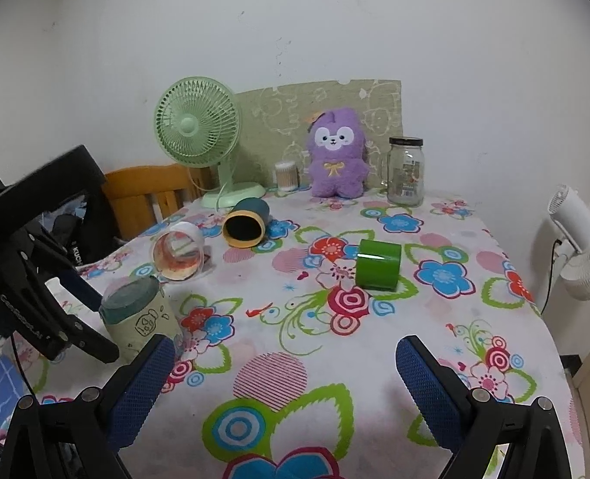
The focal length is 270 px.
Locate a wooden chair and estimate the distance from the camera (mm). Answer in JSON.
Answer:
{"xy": [143, 190], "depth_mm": 863}

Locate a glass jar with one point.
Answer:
(406, 171)

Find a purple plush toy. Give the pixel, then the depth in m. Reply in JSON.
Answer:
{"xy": [337, 151], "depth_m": 0.569}

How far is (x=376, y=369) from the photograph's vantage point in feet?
0.621

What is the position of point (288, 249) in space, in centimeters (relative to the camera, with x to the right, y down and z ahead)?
(-1.0, 1.5, 39.3)

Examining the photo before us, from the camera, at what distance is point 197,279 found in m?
0.341

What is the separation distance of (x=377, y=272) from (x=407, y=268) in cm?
7.7

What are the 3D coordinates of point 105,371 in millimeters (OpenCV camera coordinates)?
(-191, 129, 194)

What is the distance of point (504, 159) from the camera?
51.6 centimetres

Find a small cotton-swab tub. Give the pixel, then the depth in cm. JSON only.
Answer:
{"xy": [287, 176], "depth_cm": 68.7}

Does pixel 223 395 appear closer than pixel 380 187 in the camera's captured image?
Yes

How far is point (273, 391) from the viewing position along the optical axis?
18.1 centimetres

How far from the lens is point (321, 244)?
0.398 meters

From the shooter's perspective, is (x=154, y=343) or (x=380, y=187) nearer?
(x=154, y=343)

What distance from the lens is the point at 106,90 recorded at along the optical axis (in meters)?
0.747

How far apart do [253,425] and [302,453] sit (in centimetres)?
4.2

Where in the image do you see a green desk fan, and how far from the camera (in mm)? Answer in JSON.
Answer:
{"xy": [195, 134], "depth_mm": 520}

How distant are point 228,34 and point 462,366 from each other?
86.7 centimetres

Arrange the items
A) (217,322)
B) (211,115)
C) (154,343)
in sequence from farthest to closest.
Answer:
1. (211,115)
2. (217,322)
3. (154,343)

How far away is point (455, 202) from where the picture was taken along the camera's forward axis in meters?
0.533

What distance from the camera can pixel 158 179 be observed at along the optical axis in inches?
32.27

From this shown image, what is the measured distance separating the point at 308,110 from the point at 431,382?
0.681 meters
